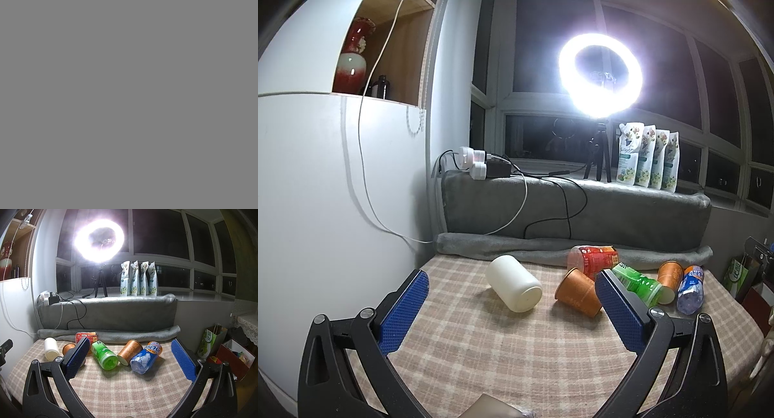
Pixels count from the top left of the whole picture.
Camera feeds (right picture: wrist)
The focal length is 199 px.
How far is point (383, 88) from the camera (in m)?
0.39
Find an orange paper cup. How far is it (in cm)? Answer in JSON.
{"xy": [578, 296], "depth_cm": 30.0}
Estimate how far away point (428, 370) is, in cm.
18.6
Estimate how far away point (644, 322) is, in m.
0.06
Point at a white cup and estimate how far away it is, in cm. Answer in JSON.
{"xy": [515, 283], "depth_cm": 30.6}
